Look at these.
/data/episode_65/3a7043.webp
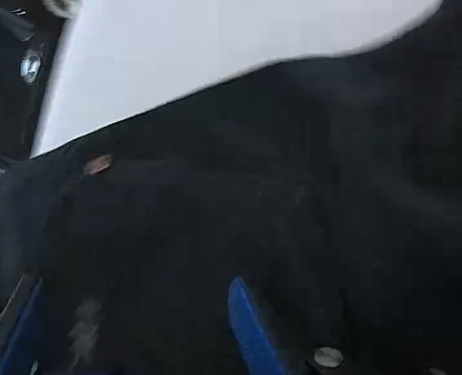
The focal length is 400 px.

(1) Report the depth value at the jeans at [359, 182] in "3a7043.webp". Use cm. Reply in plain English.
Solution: Its depth is about 16.3 cm.
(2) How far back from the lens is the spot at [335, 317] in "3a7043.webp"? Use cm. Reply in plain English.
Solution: I'd say 14.5 cm.
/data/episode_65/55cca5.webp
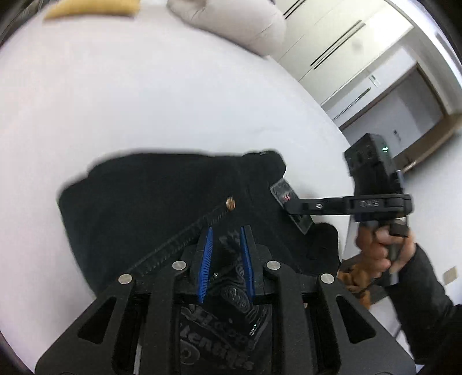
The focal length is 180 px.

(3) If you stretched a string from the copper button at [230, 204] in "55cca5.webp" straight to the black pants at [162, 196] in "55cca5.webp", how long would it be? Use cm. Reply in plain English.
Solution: approx 7.4 cm
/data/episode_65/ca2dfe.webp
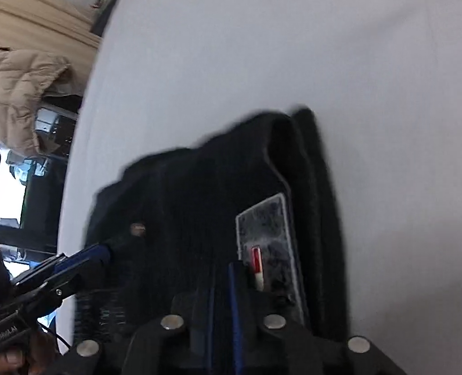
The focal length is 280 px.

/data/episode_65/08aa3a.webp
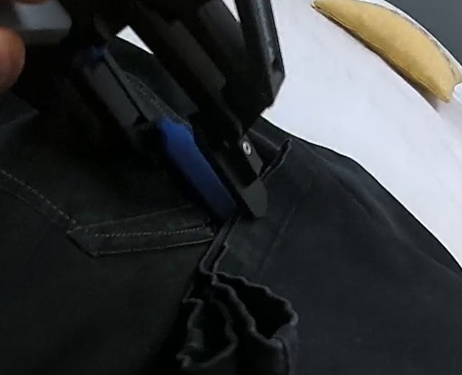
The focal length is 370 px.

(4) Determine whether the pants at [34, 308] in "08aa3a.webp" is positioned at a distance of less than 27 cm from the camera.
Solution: yes
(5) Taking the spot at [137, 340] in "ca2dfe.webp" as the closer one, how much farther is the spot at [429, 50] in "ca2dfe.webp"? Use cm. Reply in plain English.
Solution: Approximately 5.2 cm.
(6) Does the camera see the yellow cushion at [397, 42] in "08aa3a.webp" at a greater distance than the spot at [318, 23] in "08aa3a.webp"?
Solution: yes
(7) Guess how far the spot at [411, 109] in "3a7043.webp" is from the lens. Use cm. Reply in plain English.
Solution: Looks like 15.9 cm.
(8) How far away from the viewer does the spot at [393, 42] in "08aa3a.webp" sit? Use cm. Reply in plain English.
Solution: It's about 81.8 cm away.
